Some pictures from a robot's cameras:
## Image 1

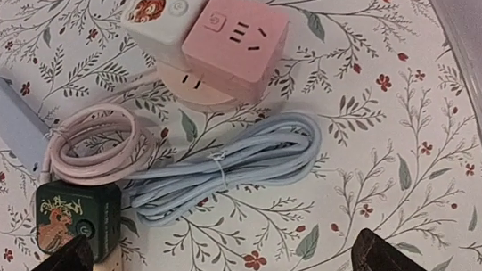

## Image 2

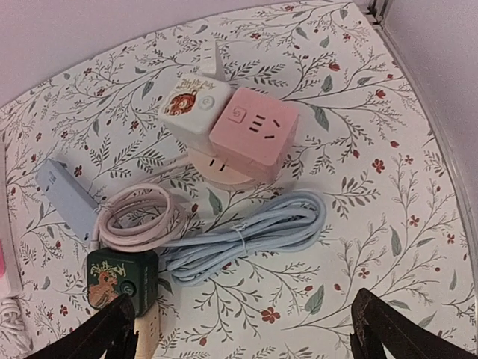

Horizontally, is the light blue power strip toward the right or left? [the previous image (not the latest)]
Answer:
Left
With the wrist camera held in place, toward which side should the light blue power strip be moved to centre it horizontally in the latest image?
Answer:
Right
